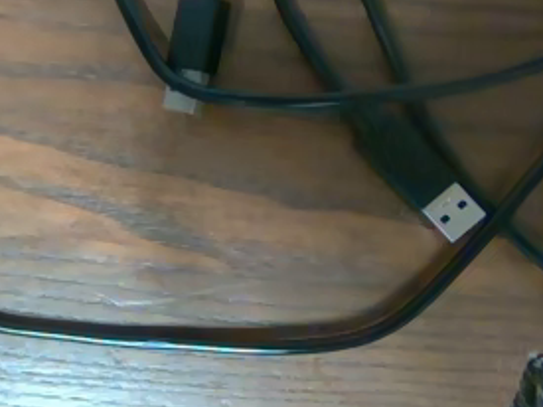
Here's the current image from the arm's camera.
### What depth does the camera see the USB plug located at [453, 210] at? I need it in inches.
7.4 in

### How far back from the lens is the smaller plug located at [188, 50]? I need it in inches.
7.3 in

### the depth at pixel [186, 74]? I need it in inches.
7.3 in

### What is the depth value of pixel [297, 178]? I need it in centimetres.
19.2 cm

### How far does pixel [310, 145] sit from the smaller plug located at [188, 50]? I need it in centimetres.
4.5 cm

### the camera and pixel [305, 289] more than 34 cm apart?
no

